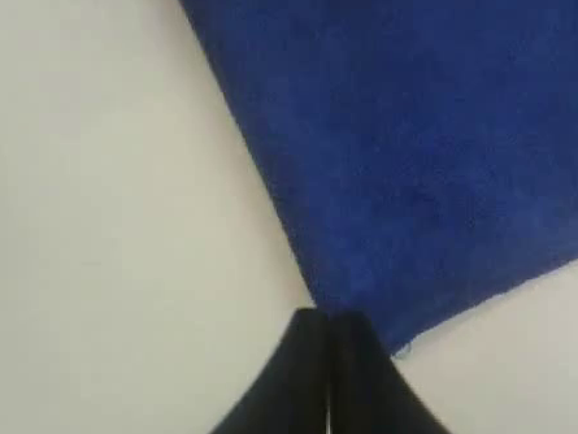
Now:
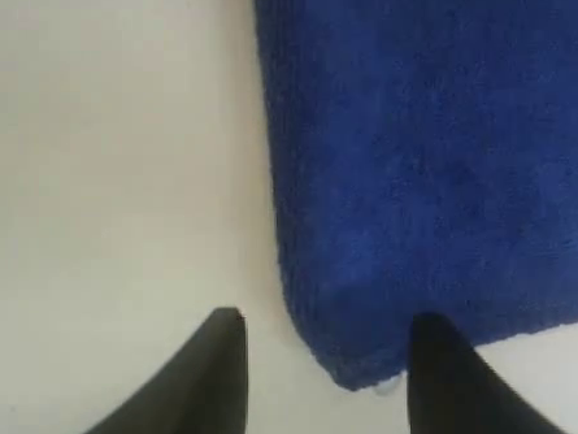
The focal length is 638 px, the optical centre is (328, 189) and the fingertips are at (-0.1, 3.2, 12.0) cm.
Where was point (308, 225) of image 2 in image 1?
[319, 259]
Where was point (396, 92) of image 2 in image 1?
[351, 157]
